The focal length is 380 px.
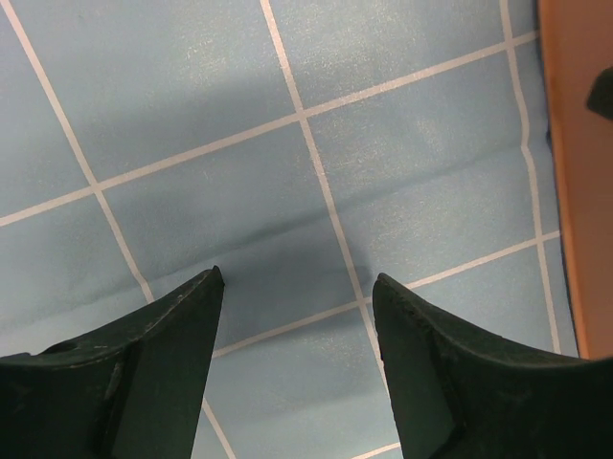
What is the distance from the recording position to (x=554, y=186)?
0.507 feet

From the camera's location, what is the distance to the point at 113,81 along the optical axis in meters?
0.132

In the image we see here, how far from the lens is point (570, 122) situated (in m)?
0.139

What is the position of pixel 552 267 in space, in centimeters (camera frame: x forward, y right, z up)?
(16.5, 11.2, -1.6)

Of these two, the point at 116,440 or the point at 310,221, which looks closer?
the point at 116,440

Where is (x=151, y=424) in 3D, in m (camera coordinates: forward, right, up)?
(0.083, -0.033, -0.043)

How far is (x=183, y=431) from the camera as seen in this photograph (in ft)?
0.344

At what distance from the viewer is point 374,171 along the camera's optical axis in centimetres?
14.7

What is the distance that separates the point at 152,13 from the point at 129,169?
0.055 m

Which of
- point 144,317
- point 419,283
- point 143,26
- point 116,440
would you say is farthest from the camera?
point 419,283

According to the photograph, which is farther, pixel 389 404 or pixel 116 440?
pixel 389 404

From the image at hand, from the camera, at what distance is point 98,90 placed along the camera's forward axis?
132 mm

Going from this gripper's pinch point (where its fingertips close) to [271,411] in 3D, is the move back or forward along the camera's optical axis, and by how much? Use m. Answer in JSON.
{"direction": "forward", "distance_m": 0.025}

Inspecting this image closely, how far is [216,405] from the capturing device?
0.171m

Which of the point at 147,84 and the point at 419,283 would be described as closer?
the point at 147,84

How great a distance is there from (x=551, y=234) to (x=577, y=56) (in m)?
0.071

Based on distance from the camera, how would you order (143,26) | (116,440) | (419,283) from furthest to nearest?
(419,283) → (143,26) → (116,440)

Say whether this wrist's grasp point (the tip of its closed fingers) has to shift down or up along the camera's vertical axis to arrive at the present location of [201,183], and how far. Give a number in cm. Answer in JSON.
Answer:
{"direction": "up", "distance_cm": 3.8}

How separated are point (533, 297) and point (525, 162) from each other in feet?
0.205

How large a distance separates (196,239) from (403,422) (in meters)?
0.097

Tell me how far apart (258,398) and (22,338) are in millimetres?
103

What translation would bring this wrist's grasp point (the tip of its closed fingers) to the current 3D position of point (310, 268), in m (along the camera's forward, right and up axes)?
(0.007, 0.006, 0.004)

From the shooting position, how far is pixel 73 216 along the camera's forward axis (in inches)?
5.64

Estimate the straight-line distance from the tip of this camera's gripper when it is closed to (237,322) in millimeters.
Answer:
34

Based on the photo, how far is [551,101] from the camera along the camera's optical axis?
143mm

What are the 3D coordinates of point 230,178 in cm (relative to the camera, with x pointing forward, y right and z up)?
(14.4, -2.7, 2.1)

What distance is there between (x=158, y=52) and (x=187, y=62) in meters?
0.010
